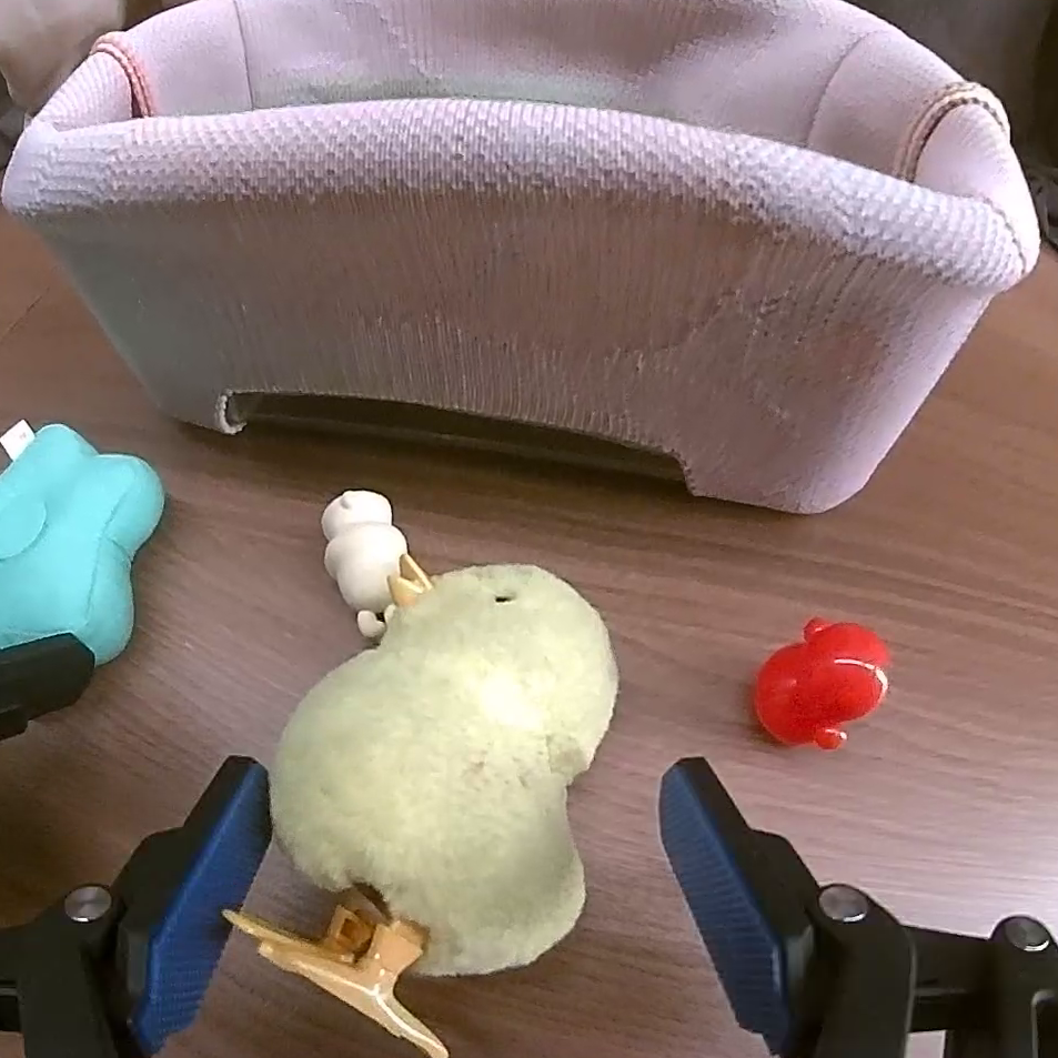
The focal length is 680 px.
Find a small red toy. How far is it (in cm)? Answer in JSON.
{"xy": [820, 682], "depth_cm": 11.9}
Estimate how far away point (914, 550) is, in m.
0.162
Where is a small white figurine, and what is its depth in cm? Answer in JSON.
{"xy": [365, 554], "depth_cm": 15.4}
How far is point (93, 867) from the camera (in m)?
0.134
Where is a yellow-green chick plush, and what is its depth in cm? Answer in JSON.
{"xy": [454, 748], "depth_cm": 9.8}
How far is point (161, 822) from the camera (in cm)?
14.0
